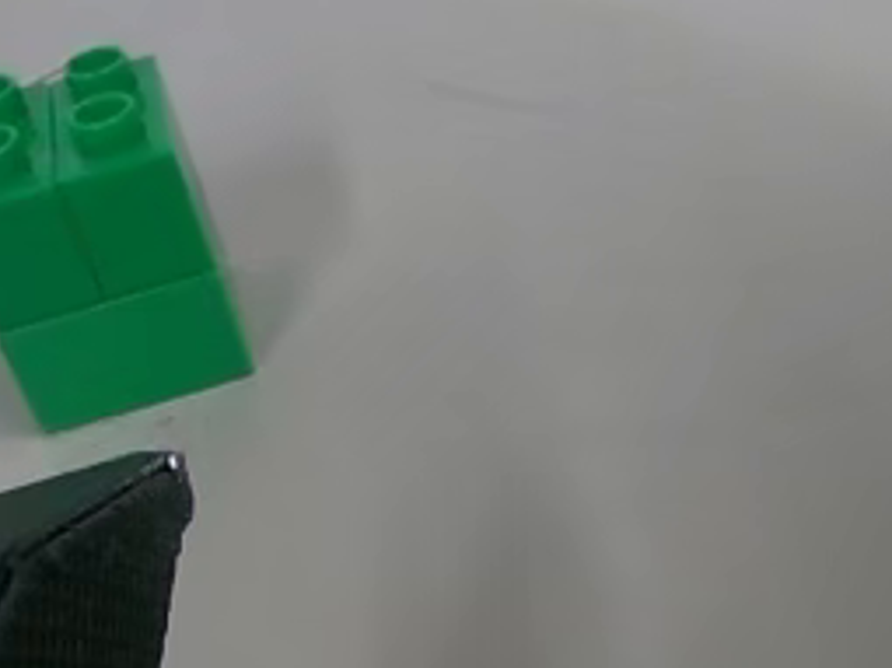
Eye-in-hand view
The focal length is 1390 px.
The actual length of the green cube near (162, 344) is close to 3.0 cm.
